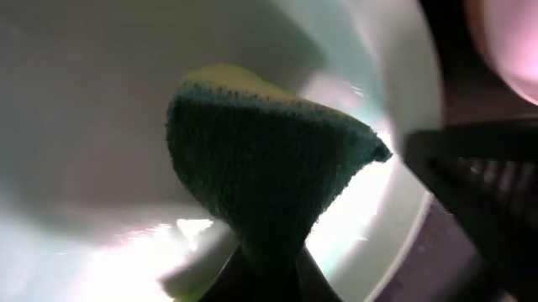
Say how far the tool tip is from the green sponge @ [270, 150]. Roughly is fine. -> 4 cm from the fingertips.
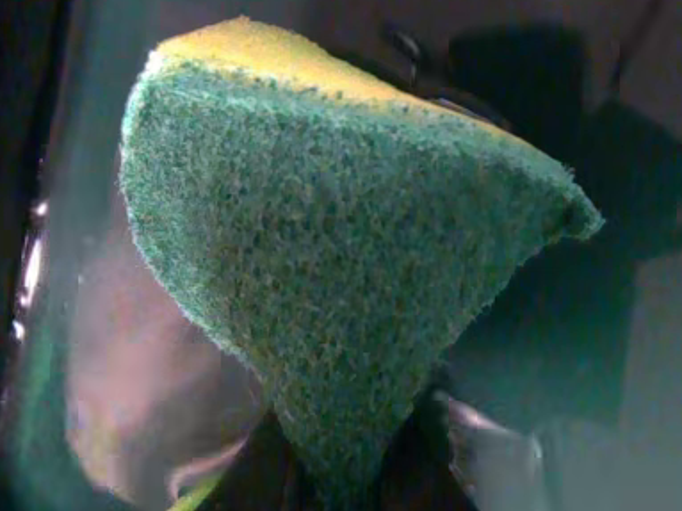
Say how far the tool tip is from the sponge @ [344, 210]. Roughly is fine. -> 4 cm from the fingertips.
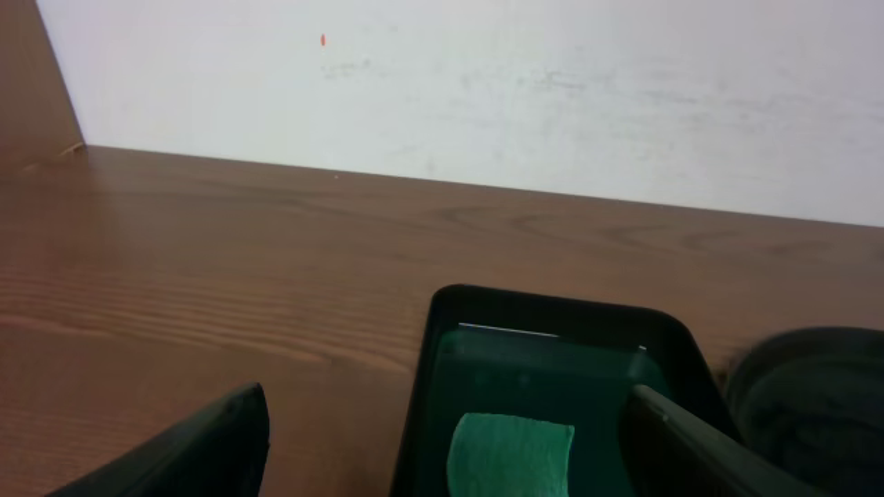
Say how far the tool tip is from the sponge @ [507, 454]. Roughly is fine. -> 16 cm from the fingertips.
